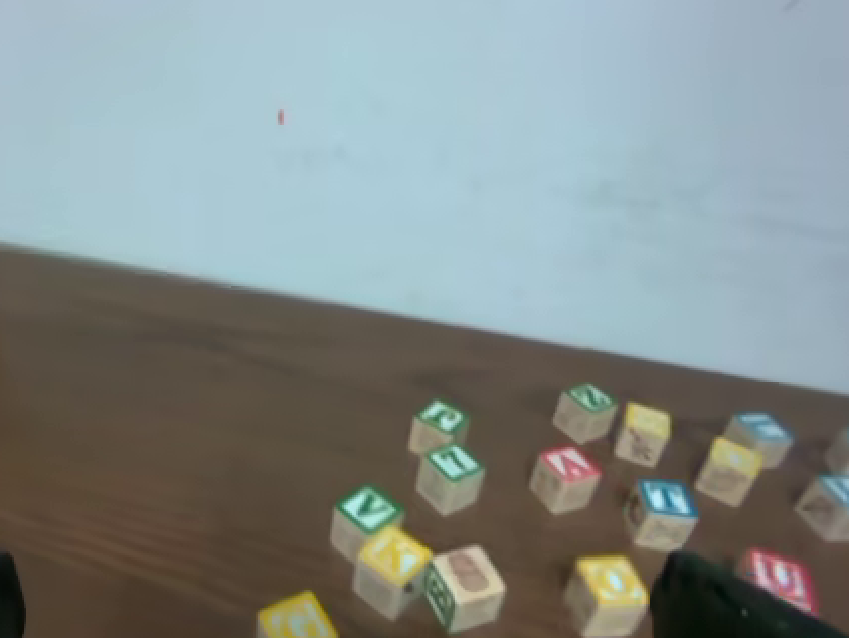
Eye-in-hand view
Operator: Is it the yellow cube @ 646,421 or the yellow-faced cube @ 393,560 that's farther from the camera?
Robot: yellow cube
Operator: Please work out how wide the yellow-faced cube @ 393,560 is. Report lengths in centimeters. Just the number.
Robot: 4.2
